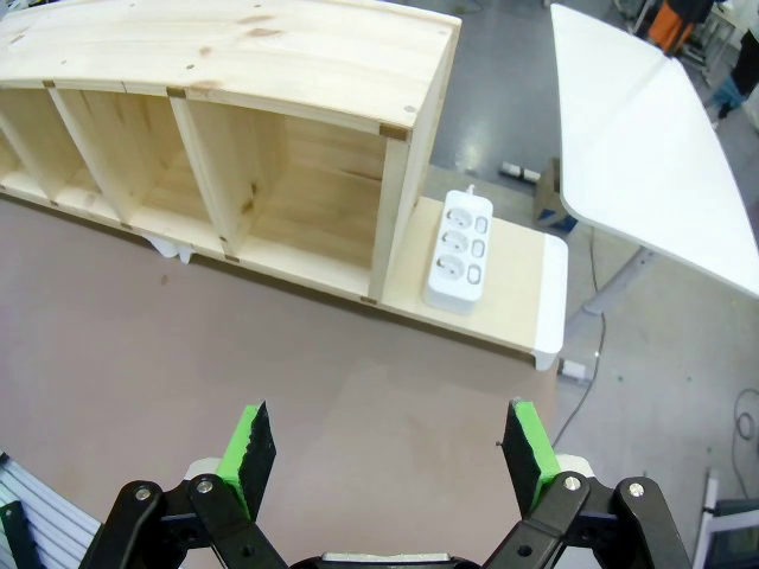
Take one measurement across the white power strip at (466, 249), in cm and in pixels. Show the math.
True size ~ 6.9 cm
Edges: (435, 243), (487, 253)
Apparent size = sqrt((487 - 435)**2 + (253 - 243)**2) = 53 px
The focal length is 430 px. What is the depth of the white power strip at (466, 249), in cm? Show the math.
Distance from the camera = focal length * true size / apparent size = 430 * 6.9 / 53 = 56.0 cm
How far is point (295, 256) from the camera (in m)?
0.546
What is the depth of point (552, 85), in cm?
247.0
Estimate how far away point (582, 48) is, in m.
1.124
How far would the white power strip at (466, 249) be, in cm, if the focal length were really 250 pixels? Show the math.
Distance from the camera = focal length * true size / apparent size = 250 * 6.9 / 53 = 32.5 cm
